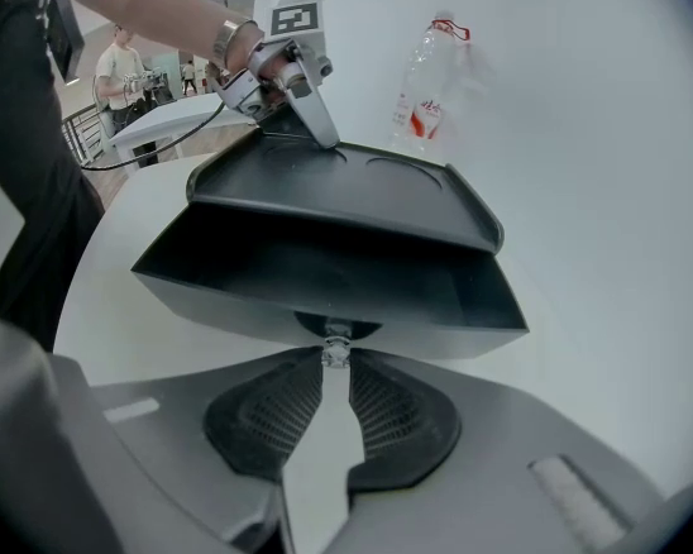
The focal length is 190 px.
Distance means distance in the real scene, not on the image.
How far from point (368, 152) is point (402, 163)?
0.04 meters

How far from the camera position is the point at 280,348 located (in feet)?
0.47

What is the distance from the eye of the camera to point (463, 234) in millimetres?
131

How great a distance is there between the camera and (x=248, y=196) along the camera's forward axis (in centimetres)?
11.4

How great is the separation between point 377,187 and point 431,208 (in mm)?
48

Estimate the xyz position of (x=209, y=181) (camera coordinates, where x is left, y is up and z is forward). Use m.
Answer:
(0.104, 0.071, 0.114)

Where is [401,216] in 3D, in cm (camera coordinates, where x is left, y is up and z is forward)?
(-3.9, 4.1, 12.6)

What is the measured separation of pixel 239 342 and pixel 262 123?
0.850 feet

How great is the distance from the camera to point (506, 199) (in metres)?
0.24

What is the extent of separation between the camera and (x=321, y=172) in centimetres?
14.7

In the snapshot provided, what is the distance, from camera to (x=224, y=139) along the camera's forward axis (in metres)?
1.68

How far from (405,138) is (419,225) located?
0.29m

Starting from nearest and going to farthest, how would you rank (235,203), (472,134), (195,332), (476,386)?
1. (476,386)
2. (235,203)
3. (195,332)
4. (472,134)

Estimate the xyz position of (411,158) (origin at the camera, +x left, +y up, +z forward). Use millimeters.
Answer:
(-82, 143, 202)

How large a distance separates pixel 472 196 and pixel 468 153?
193mm

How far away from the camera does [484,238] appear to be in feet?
0.44

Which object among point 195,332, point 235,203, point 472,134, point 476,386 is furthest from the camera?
point 472,134

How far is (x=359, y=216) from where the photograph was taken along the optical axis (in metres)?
0.12

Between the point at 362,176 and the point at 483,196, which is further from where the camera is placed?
the point at 483,196

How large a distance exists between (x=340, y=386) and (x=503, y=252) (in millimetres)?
297

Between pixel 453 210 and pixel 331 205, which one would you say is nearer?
pixel 331 205

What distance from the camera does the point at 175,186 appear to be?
0.770ft

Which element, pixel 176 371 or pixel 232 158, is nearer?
pixel 176 371
